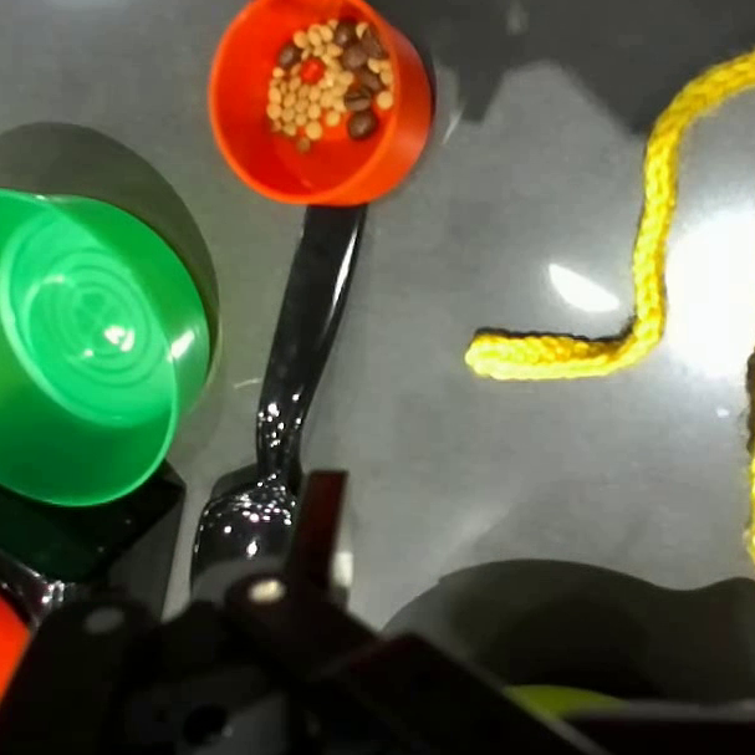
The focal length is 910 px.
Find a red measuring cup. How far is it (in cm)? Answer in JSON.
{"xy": [317, 102], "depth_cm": 29.8}
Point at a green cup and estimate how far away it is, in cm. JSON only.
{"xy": [59, 338], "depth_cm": 37.3}
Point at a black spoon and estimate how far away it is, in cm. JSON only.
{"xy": [299, 327], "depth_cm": 33.3}
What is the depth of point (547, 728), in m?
0.085
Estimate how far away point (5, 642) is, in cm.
32.3
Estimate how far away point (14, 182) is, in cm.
35.5
